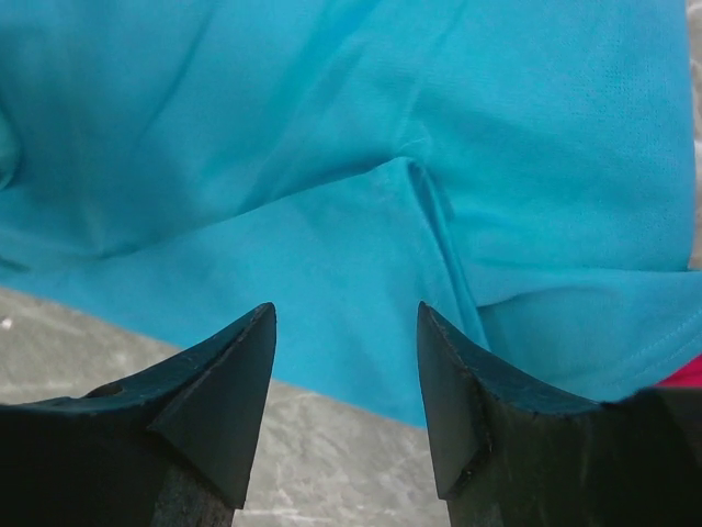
**Work out how far the teal cloth at pixel <349, 161> is from the camera's viewpoint.
A) 0.10 m
B) 0.21 m**
B)

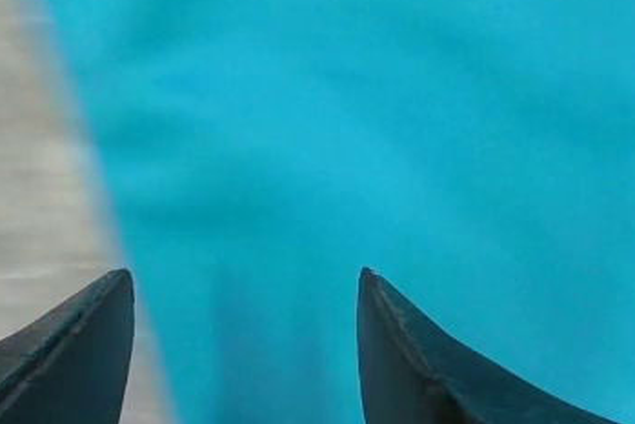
**Work out how far the teal cloth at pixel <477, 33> is from the camera's viewpoint.
A) 0.19 m
B) 0.31 m
C) 0.50 m**
A)

